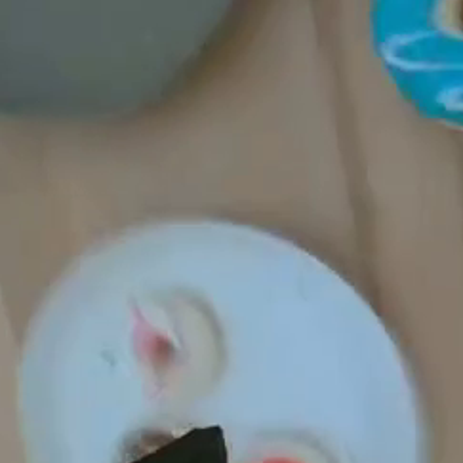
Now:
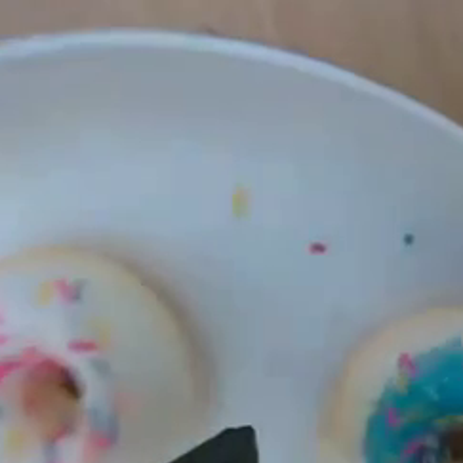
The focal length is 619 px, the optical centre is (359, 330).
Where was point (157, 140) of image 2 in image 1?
[198, 220]
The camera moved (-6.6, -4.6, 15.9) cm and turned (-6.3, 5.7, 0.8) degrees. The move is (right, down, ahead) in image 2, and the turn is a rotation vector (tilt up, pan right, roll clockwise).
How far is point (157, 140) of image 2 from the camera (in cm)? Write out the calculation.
Match in image 1: (198, 220)
Lens distortion: small
Corrected for the turn = (198, 220) rotated by (6.3, -5.7, -0.8) degrees = (123, 146)
Disparity in x = 123 - 157 = -34 px
Pixels from centre = 123 - 359 = -236 px
Depth = (focal length * move right - pixels from centre * move ahead) / disparity = (619 * (-6.6) - (-236) * 15.9) / (-34) = (-4085.4 - (-3752.4)) / (-34) = -333 / (-34) = 9.8 cm
